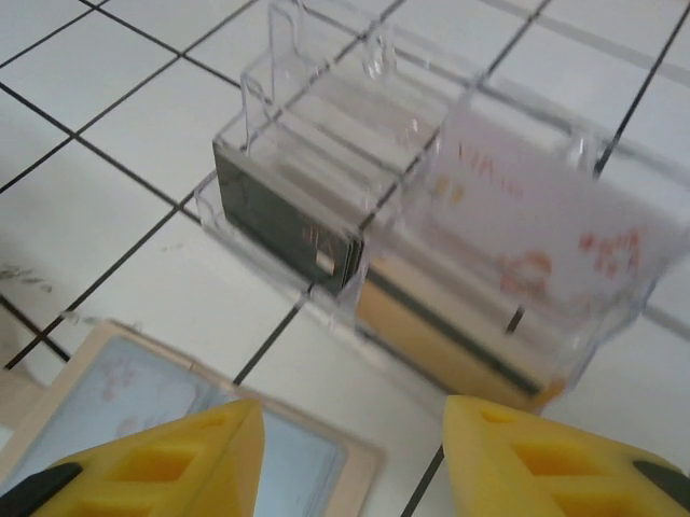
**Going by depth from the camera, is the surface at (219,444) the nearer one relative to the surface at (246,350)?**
Yep

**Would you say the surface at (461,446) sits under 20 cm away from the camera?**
Yep

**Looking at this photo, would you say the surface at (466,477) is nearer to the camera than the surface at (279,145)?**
Yep

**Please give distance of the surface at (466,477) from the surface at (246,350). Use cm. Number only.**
16

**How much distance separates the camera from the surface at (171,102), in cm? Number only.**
30

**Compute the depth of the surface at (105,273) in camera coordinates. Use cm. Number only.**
24

